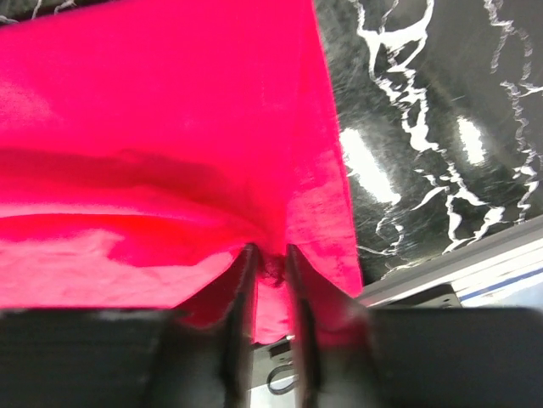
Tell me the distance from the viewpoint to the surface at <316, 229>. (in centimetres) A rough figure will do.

That's 20 centimetres.

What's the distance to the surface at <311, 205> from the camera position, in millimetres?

That's 181 millimetres.

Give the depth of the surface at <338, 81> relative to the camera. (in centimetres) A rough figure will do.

14 centimetres or so.

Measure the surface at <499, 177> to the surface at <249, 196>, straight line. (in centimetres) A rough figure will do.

About 15 centimetres apart.

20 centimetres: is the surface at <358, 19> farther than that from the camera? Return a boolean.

False

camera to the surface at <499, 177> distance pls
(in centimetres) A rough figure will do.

Roughly 20 centimetres.

